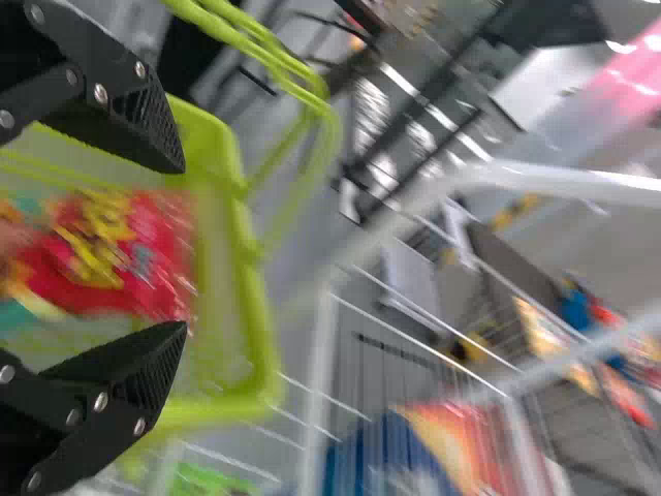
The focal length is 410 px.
If you measured straight from the spot at pixel column 520, row 300 to the spot at pixel column 438, row 440 with a ruler, what would you get, in cm? Leave out the unit. 83
How far into the scene is the spot at pixel column 442, row 414, counting from the camera, in cm? Leave out the unit. 38
What's nearer the camera in this picture, the spot at pixel column 214, row 422 or the spot at pixel column 522, row 275? spot at pixel column 214, row 422
